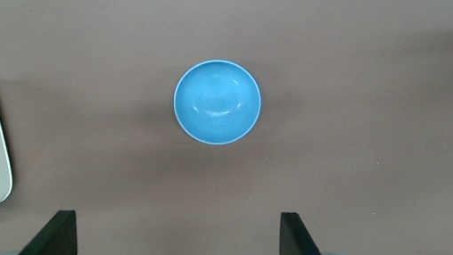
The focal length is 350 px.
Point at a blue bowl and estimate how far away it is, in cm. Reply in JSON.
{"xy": [217, 102], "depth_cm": 57.0}
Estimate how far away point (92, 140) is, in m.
0.596
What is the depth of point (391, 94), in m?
0.582
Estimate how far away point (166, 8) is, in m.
0.556
